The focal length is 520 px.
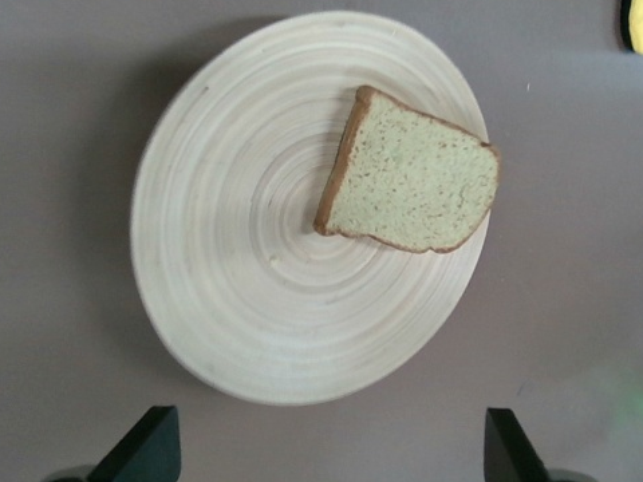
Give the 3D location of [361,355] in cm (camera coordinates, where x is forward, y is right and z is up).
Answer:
(45.0, 3.5, -10.0)

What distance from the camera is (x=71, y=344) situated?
365mm

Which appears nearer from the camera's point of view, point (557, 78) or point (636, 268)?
point (557, 78)

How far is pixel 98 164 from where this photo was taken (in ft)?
1.119

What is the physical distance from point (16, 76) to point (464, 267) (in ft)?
1.191

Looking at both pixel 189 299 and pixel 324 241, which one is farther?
pixel 324 241

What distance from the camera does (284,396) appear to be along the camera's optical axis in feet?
1.371

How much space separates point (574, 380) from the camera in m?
0.697

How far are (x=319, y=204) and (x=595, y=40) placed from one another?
1.178 ft

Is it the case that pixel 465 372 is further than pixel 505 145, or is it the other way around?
pixel 465 372

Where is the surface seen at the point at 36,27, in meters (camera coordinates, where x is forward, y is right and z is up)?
(0.304, -0.159, 0.120)

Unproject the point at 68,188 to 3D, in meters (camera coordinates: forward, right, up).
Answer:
(0.336, -0.157, 0.033)

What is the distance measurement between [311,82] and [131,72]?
115 millimetres

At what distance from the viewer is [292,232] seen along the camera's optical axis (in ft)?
1.332

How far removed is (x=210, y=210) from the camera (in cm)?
36.2

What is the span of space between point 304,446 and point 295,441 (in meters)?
0.014

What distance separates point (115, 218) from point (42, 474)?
191 mm

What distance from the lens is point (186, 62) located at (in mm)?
348

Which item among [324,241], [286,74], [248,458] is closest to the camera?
[286,74]

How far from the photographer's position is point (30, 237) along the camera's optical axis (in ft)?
1.095

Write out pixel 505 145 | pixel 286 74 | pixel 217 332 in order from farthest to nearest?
pixel 505 145 > pixel 217 332 > pixel 286 74

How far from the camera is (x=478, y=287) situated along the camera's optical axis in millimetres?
545

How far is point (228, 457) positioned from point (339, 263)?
0.641ft
